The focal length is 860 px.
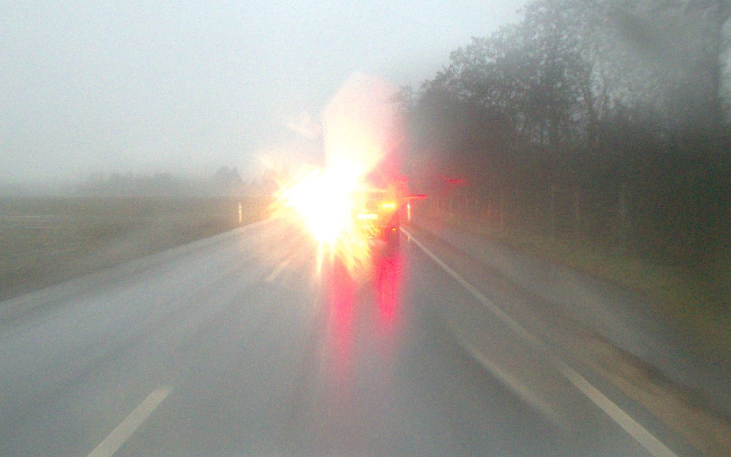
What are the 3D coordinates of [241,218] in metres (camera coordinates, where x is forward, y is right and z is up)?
(43.68, -6.32, 0.51)

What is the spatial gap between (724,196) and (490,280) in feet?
21.2

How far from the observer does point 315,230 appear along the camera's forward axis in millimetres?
21673

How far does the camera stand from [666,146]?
894 inches

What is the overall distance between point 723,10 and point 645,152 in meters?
5.21

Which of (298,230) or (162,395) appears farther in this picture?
(298,230)

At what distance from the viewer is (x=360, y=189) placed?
21851 millimetres

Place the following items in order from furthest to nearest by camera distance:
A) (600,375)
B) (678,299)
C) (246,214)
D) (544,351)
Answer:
(246,214) > (678,299) > (544,351) > (600,375)

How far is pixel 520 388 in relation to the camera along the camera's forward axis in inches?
272

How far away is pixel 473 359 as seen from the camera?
799 cm

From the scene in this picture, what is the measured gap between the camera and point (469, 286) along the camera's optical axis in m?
14.6

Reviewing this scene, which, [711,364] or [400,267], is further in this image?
[400,267]

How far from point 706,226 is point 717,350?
373 inches

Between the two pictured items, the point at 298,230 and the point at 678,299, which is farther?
the point at 298,230

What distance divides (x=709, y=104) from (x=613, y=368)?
17.5 meters

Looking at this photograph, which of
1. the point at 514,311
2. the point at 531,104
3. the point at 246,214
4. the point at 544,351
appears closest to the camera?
the point at 544,351

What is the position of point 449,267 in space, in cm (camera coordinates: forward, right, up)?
(1762, 173, -78)

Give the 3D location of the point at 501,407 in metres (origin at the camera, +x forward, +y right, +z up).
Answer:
(6.24, 0.99, -1.23)

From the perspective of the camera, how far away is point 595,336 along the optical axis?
10.2 meters

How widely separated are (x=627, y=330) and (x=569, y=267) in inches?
370

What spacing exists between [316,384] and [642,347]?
4691mm

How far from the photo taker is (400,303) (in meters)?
21.7

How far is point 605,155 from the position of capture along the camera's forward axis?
30.5 metres
